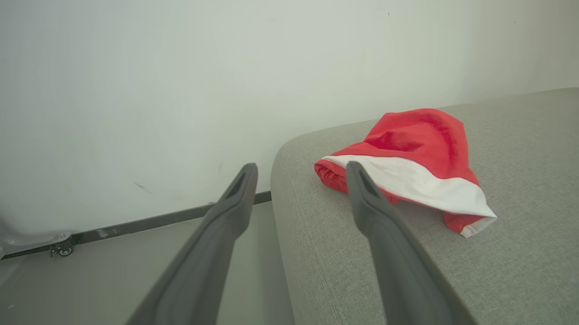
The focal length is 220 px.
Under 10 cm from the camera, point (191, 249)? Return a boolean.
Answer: True
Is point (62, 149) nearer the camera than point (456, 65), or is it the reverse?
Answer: Point (62, 149).
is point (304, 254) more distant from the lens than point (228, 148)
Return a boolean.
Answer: False
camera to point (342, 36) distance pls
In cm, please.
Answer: 63.7 cm.
